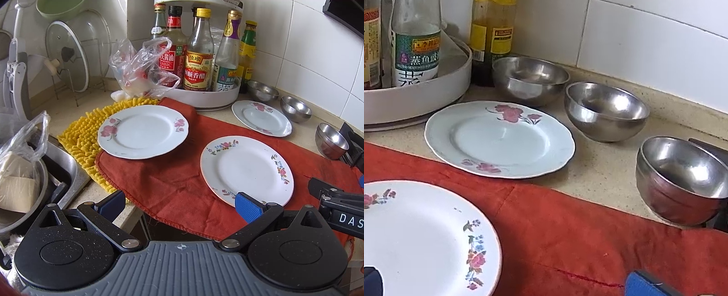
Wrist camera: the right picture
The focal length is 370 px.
Tell me how much more distant the spot at pixel (721,177) is than the large floral plate at (393,260).
(A) 0.121 metres
(B) 0.074 metres
(C) 0.028 metres
(D) 0.046 metres
-> A
Now determine: the spot at pixel (709,115) or the white bottle carousel at (380,88), which is farther from the camera?
(A) the spot at pixel (709,115)
(B) the white bottle carousel at (380,88)
-> A
How far off is the spot at pixel (596,189) from whoever took this picture?
(A) 0.177 metres
(B) 0.413 metres
(C) 0.271 metres
-> B
In terms of distance to the camera, which is greater: the spot at pixel (534,105) or the spot at pixel (561,199)?
(A) the spot at pixel (561,199)
(B) the spot at pixel (534,105)
-> B
